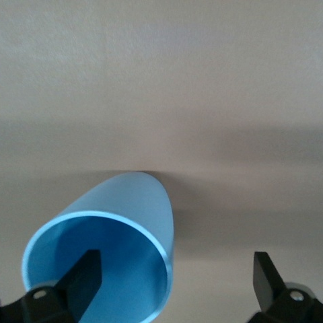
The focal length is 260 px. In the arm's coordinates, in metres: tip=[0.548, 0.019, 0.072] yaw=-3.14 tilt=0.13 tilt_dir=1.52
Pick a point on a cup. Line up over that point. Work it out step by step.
Cup: at (131, 202)
Where the gripper would land: (179, 257)
Offset right in the image ≈ -0.026 m
Offset up in the image ≈ 0.040 m
Image right, in the arm's axes = (cos(yaw), sin(yaw)) = (cos(-3.14), sin(-3.14)) = (-1.000, -0.002)
Image up, in the arm's axes = (-sin(yaw), cos(yaw)) = (0.002, -1.000)
Move = offset right × image right + offset up × image up = -0.026 × (-1.000, -0.002) + 0.040 × (0.002, -1.000) = (0.026, -0.040) m
Target = tip + move = (0.548, 0.019) + (0.026, -0.040) = (0.574, -0.021) m
Length of the move = √(0.026² + (-0.040)²) = 0.048 m
Lined up to begin with (within 0.02 m)? 0.048 ≥ 0.02, so no
